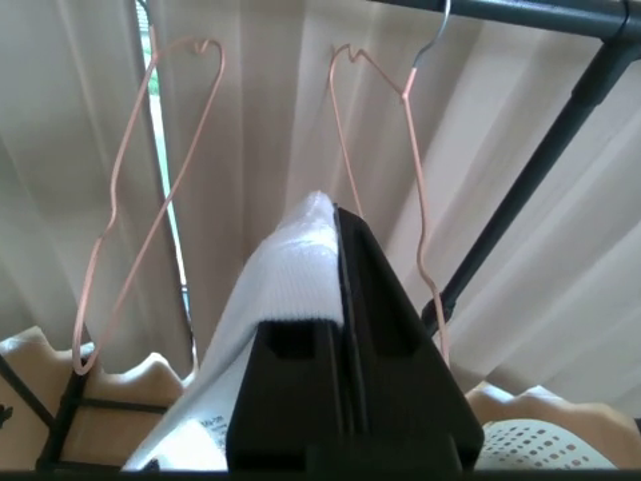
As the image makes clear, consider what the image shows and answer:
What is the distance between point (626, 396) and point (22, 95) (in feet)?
5.499

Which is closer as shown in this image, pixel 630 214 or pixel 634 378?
pixel 630 214

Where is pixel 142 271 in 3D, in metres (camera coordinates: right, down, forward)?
(-0.392, 0.069, 0.933)

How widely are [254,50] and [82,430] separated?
1.124 m

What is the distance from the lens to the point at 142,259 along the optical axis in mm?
875

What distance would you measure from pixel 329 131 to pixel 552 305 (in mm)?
631

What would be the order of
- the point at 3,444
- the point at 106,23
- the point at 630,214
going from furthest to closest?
the point at 3,444, the point at 630,214, the point at 106,23

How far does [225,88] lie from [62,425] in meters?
1.048

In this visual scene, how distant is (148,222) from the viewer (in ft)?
2.526

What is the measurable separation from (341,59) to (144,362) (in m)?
1.105

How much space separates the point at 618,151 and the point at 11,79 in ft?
2.774

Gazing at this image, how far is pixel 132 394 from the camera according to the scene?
48.12 inches

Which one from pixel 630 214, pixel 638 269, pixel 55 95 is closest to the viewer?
pixel 55 95

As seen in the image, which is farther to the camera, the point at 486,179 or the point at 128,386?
the point at 128,386

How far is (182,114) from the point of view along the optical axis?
58.5 cm

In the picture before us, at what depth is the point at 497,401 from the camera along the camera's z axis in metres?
1.398

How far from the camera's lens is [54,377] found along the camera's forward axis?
3.971 feet

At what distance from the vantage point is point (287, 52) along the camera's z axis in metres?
0.512

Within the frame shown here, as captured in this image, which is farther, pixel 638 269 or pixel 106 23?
pixel 638 269

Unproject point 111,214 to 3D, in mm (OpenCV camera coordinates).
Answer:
(-392, -49, 791)

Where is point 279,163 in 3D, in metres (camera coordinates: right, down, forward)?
(-0.061, -0.116, 0.650)

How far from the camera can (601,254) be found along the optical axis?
2.626 ft

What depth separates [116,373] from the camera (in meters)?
1.229
